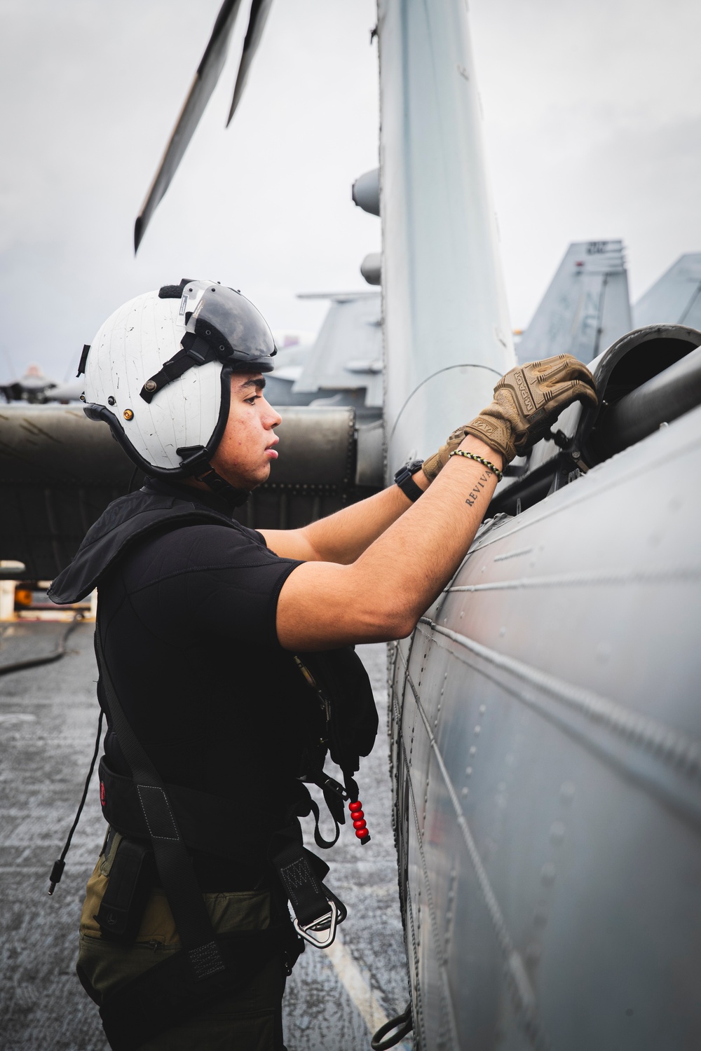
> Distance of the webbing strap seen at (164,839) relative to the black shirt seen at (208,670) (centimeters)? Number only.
23
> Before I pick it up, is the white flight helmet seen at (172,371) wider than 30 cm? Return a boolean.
False
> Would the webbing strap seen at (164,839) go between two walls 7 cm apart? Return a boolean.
True
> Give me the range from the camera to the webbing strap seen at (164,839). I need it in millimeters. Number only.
1179
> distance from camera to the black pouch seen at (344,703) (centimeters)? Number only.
128
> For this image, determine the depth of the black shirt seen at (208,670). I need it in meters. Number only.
1.18
